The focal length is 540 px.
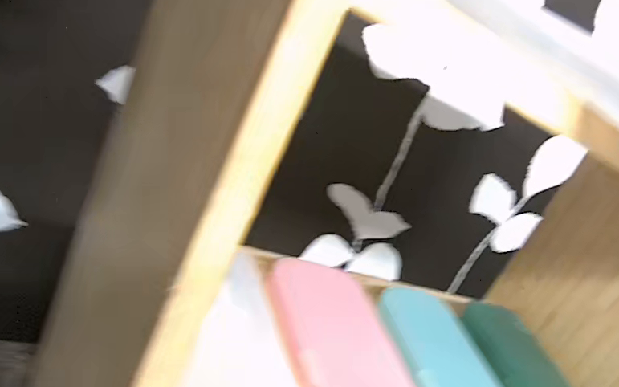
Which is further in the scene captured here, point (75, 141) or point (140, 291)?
point (75, 141)

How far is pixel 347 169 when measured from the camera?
1.974ft

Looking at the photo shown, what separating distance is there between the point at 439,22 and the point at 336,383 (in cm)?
21.2

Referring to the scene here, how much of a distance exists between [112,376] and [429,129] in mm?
449

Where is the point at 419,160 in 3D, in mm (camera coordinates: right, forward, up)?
(130, 620, 35)

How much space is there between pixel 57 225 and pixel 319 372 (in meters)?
0.33

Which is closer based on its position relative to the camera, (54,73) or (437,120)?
(54,73)

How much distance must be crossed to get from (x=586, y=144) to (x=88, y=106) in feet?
1.35

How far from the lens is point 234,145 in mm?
171

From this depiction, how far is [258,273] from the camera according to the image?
0.41m

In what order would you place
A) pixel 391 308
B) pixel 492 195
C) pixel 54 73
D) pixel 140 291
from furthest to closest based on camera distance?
pixel 492 195, pixel 54 73, pixel 391 308, pixel 140 291

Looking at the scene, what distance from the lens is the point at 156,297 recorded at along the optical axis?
20.5 cm

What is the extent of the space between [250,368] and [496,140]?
45.4cm

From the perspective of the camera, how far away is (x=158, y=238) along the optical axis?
219 mm

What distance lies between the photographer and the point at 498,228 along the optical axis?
70.9 cm

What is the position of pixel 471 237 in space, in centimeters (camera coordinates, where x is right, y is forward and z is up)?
(22.1, 70.3, -5.5)

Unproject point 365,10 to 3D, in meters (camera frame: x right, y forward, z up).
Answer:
(0.018, 0.163, 0.048)

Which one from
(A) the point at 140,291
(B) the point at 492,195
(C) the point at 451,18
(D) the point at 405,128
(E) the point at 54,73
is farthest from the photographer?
(B) the point at 492,195

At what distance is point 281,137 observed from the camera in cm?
17.2

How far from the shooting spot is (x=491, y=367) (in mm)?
418

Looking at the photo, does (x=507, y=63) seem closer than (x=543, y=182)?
Yes

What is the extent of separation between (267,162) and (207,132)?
1.24 inches

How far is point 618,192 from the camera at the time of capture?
449mm
